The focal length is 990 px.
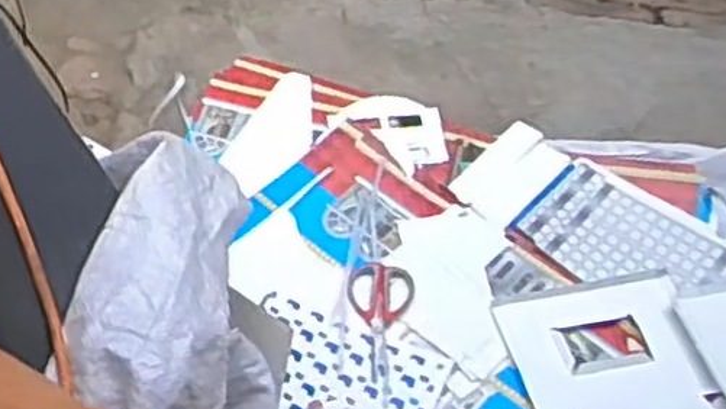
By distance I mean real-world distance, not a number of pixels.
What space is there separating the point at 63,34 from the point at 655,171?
88.5 centimetres

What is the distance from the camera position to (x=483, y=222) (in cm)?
131.7

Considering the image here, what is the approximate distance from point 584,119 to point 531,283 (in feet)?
1.063

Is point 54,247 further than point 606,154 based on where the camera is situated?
No

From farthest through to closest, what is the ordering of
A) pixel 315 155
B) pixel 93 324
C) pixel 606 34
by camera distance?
1. pixel 606 34
2. pixel 315 155
3. pixel 93 324

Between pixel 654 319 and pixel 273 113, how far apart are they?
57.3cm

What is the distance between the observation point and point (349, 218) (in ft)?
4.279

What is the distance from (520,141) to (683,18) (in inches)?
17.19

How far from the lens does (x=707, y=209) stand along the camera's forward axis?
1321 millimetres

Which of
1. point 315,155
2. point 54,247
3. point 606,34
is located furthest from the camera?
point 606,34

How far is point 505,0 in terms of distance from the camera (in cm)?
166.8

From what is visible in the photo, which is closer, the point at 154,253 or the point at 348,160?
the point at 154,253

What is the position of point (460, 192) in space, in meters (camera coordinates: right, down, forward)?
(0.127, -0.016, 1.347)

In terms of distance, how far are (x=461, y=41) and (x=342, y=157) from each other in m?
0.328

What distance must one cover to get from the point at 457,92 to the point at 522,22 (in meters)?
0.232

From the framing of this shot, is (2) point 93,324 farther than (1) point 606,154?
No

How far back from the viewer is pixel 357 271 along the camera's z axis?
1.253m

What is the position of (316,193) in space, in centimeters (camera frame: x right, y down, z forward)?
(-6.4, -1.4, 132.5)

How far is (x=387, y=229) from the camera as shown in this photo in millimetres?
1299

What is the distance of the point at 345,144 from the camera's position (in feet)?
4.545

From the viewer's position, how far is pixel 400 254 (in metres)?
1.274

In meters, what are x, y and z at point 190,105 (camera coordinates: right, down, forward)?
(-0.251, -0.144, 1.425)

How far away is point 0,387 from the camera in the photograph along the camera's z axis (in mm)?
550
